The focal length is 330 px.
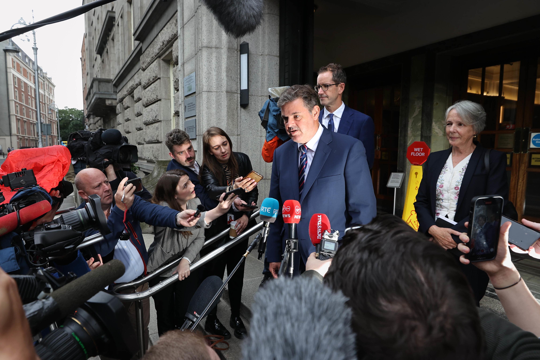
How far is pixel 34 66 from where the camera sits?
30.0 m

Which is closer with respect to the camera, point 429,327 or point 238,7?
point 429,327

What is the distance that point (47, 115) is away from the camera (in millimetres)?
70000

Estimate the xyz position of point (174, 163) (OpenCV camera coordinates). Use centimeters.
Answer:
(-87, -15, 297)

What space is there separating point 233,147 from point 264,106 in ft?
5.24

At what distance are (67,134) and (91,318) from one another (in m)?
79.9

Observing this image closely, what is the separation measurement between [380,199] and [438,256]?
6.86 metres

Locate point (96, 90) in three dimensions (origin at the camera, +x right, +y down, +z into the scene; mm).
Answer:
(-8212, -4226, 15469)

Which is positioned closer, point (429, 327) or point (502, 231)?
point (429, 327)

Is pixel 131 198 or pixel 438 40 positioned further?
pixel 438 40

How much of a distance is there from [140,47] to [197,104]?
578 cm

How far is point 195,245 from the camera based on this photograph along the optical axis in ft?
7.58

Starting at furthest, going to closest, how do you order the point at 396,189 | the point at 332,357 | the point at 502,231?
the point at 396,189
the point at 502,231
the point at 332,357

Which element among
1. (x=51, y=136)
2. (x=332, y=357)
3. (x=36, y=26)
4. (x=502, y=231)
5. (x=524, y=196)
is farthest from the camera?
(x=51, y=136)

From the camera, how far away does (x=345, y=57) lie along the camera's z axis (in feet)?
22.9

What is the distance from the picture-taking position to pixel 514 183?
4570 millimetres

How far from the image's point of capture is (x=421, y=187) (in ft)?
8.29

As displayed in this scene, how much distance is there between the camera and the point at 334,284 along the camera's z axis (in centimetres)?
64

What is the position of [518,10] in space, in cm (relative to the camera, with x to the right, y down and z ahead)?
(314, -215, 415)

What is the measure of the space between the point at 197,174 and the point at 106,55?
19249 millimetres

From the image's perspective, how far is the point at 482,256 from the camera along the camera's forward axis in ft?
3.86

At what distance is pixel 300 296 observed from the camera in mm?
551

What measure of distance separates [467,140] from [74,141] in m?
3.13
